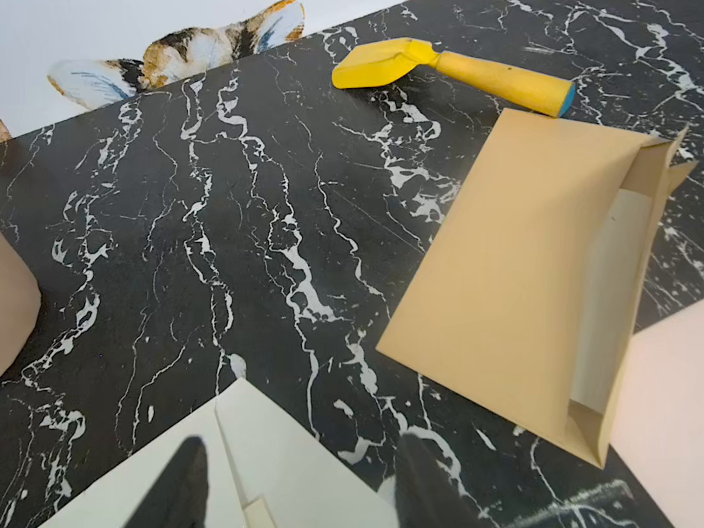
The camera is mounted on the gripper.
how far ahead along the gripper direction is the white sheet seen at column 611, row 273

Roughly 136 millimeters.

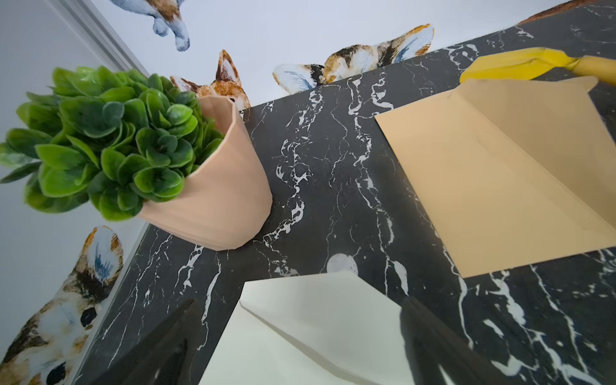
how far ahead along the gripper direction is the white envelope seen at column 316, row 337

Roughly 44 millimeters.

